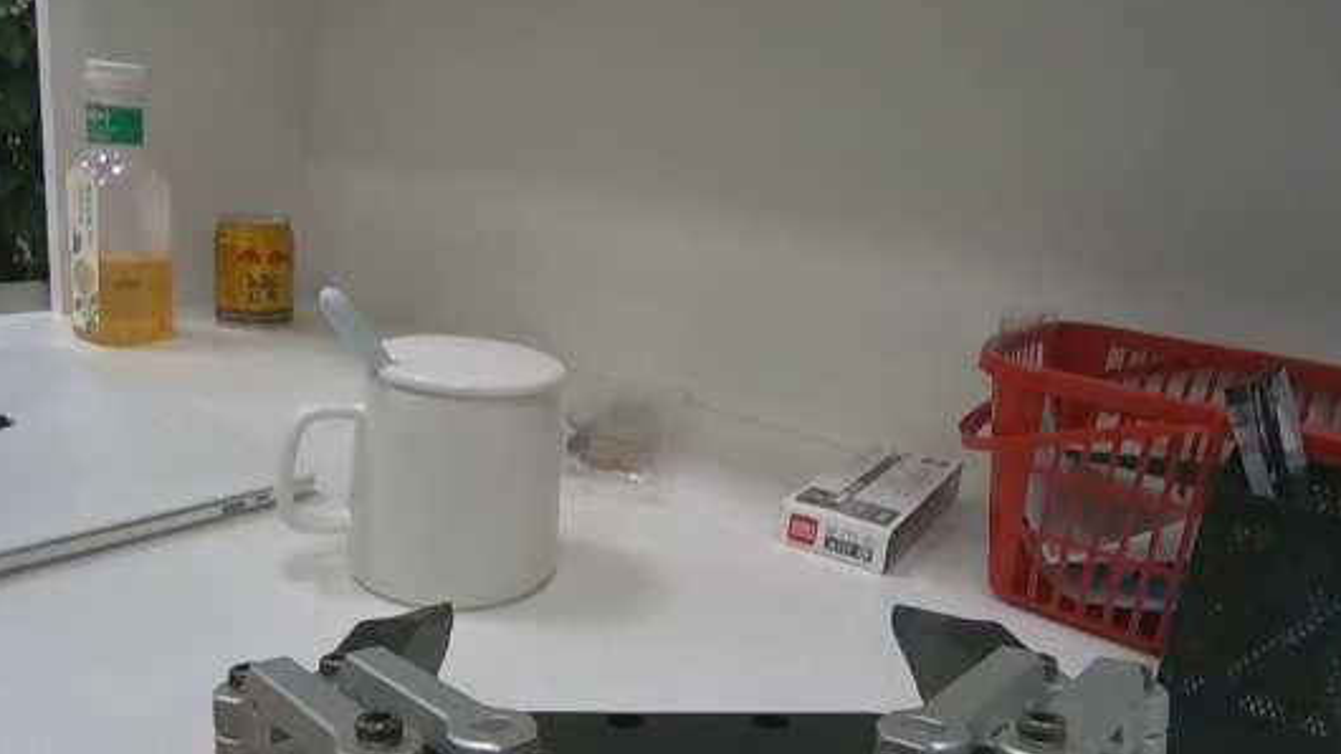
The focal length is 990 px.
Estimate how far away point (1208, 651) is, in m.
0.316
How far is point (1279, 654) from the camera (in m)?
0.304
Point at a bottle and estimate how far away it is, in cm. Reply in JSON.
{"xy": [117, 191], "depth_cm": 71.3}
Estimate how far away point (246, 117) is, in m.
0.907
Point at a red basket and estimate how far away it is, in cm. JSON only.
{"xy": [1101, 428], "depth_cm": 40.6}
